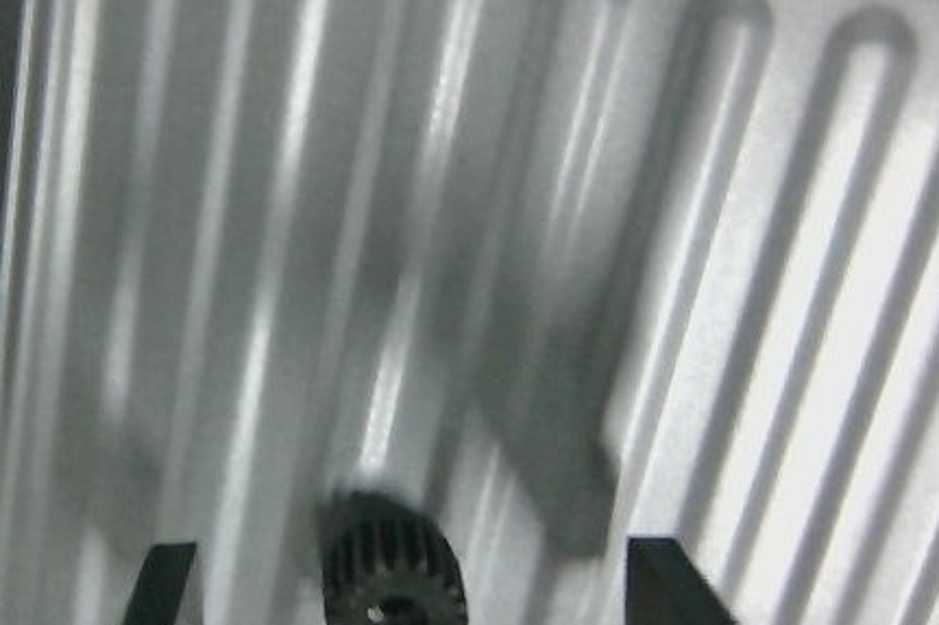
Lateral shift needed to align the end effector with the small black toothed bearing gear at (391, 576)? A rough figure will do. 4 mm to the left
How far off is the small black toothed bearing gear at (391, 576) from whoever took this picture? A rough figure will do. 147 mm
